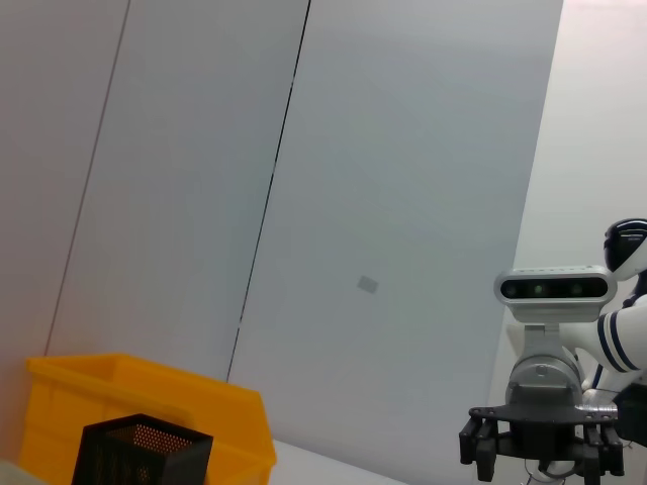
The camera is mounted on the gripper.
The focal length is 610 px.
Euclidean distance the bin at 153,399 to point 252,384:
18 inches.
Euclidean distance point 585,139 to the holder at 143,449:
93 inches.
Euclidean distance point 192,241 to point 146,237:
4 inches.
Euclidean distance point 94,169 to point 646,174:
89 inches.
